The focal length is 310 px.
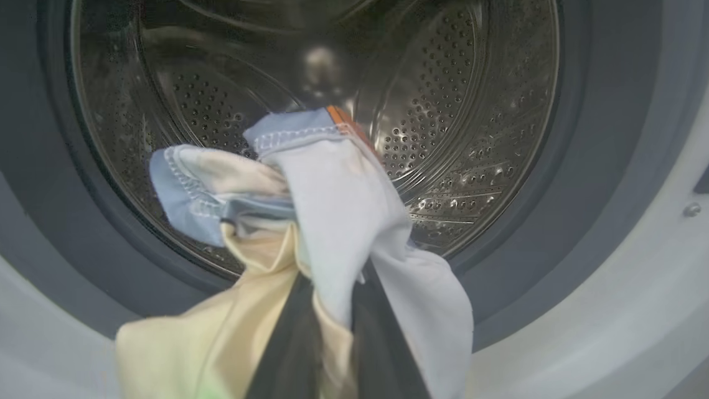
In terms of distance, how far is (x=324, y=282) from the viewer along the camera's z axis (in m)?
0.080

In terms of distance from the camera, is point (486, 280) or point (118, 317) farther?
point (486, 280)

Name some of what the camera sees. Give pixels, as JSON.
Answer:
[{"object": "grey ring", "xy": [607, 129]}]

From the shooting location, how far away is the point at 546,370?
23.2cm

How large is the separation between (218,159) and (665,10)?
0.593 ft

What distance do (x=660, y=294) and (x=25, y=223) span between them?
0.347m

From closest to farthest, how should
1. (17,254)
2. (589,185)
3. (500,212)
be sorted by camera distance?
(17,254), (589,185), (500,212)

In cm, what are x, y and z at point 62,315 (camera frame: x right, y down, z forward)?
(-14.7, 5.9, 14.6)

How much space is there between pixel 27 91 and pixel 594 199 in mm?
279

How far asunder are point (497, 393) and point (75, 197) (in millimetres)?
308

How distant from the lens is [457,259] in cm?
26.0

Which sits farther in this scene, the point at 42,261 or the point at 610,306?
the point at 610,306

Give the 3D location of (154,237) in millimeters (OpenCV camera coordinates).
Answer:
(-142, 27, 212)

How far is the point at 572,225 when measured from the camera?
7.21 inches

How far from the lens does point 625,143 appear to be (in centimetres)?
15.3

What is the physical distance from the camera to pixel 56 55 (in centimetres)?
13.2

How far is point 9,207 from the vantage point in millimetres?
110

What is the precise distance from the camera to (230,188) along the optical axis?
0.105m
